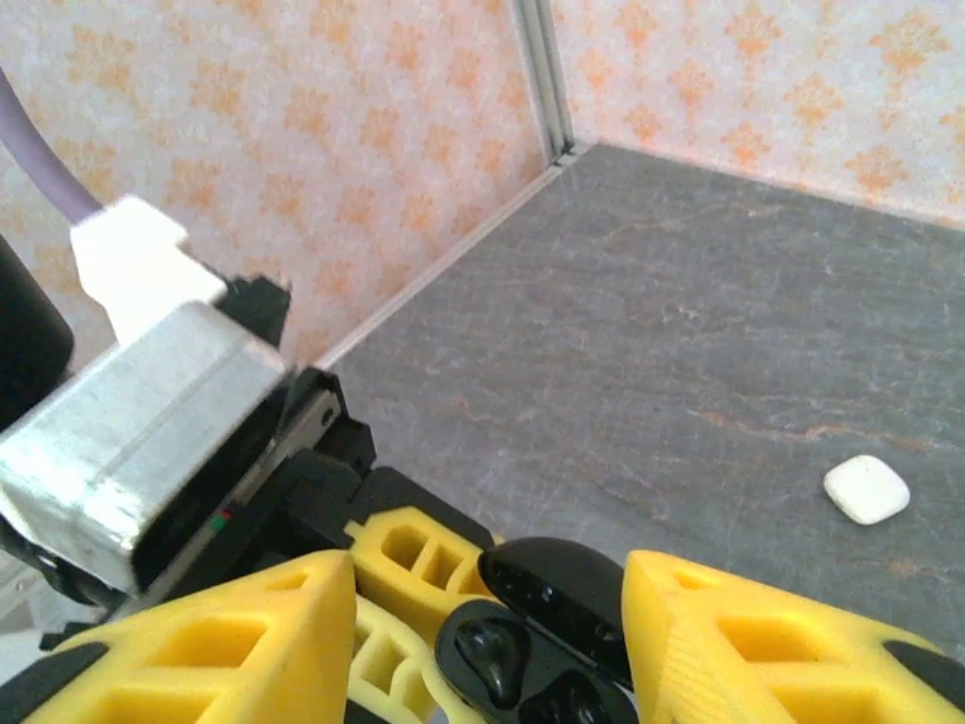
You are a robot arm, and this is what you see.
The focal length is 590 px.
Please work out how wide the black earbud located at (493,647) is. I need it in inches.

0.5 inches.

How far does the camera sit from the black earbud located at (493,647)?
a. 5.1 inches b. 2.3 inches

a

